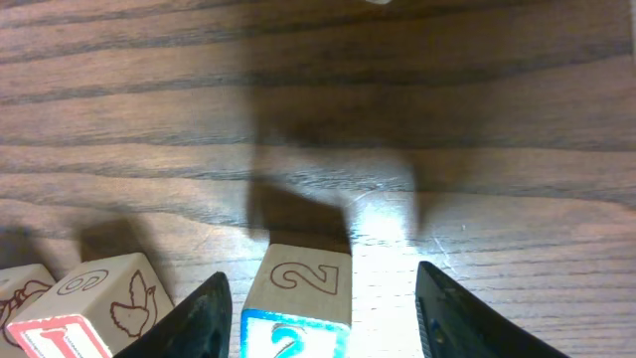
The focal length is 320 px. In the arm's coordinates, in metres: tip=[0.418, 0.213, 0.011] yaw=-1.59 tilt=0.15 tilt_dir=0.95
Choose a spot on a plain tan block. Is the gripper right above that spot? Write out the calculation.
Plain tan block: pixel (27, 281)
Going straight down, the gripper lands at: (314, 295)
Error right in the image: about -0.110 m
Error up in the image: about -0.014 m (measured parallel to the ground, though from here the point appears above the landing spot)
Image right, in the arm's axes = (cos(yaw), sin(yaw)) = (cos(-1.59), sin(-1.59)) = (-0.019, -1.000)
Image up, in the arm's axes = (-sin(yaw), cos(yaw)) = (1.000, -0.019)
Move = error right * image right + error up * image up = -0.110 * (-0.019, -1.000) + (-0.014) * (1.000, -0.019) = (-0.012, 0.110) m
Goal = tip + move = (0.418, 0.213) + (-0.012, 0.110) = (0.406, 0.323) m
Distance to move = sqrt((-0.012)^2 + 0.110^2) = 0.111 m
Lined up (within 0.02 m)? 0.111 >= 0.02, so no
